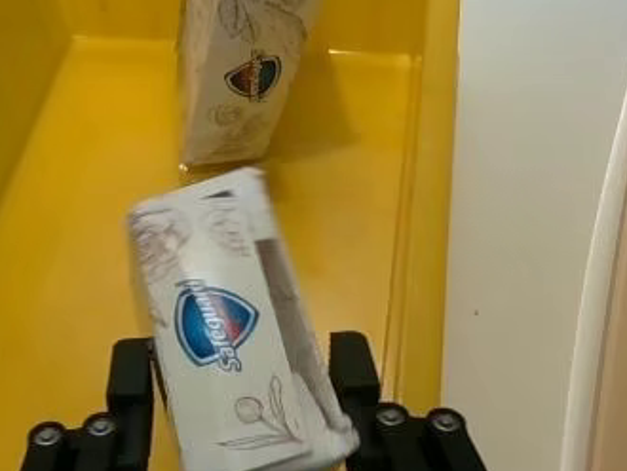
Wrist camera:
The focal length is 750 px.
### how far the spot at (x=456, y=228) from the marbled carton @ (x=228, y=331)
Give it in centimetres. Roughly is fine. Return JSON.
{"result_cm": 17}

### Judge whether the spot at (x=483, y=268) lies more than 62 centimetres away from the camera. Return JSON.
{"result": false}

### Estimate depth: the spot at (x=538, y=213). Give it in centimetres. Roughly is fine. Return JSON.
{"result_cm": 30}

### Estimate, in the real 3D scene, the distance from the spot at (x=538, y=213) to the spot at (x=274, y=25). Give it in centimetres. Roughly is fine. Return JSON.
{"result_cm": 13}

### 20 centimetres — is the spot at (x=523, y=33) closer than that to the camera? Return JSON.
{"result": false}

### The marbled carton @ (x=228, y=331) is how far from the camera, in centimetres? Roughly is fine. Return JSON.
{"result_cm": 14}

